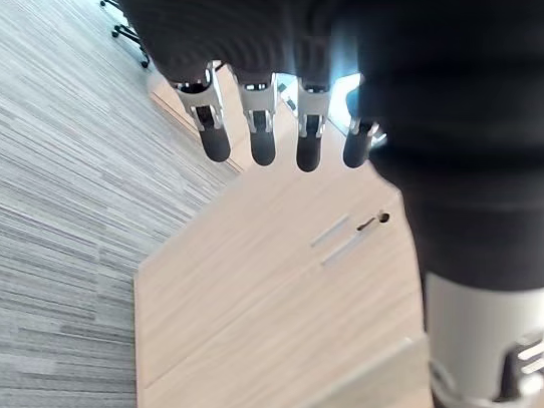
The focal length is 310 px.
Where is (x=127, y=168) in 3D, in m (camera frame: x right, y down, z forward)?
(-0.557, -0.132, 1.237)

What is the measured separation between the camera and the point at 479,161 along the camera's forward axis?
0.172 ft

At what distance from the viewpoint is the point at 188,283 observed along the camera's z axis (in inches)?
29.86

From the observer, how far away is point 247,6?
0.212 feet

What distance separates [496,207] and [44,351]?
2.625 ft

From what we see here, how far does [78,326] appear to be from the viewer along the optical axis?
0.696 metres

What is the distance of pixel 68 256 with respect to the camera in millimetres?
795

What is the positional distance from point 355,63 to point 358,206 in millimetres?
534

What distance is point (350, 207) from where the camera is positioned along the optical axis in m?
0.590

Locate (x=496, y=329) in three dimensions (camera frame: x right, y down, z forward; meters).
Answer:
(0.046, 0.026, 0.063)

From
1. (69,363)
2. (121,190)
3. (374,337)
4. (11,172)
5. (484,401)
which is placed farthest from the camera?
(121,190)

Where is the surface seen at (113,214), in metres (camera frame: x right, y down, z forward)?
(-0.506, 0.034, 1.013)

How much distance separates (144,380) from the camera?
689 millimetres

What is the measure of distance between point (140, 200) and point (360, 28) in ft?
3.983

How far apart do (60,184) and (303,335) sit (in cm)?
82.5

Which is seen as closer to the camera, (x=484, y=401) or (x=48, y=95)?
(x=484, y=401)

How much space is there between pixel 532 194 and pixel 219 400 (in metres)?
0.632

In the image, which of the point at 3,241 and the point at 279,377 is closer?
the point at 279,377

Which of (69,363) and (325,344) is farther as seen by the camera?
(69,363)

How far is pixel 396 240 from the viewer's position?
19.90 inches

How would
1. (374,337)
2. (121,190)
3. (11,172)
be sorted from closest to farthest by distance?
(374,337) < (11,172) < (121,190)

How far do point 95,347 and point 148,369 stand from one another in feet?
0.414

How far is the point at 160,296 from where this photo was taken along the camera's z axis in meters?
0.796
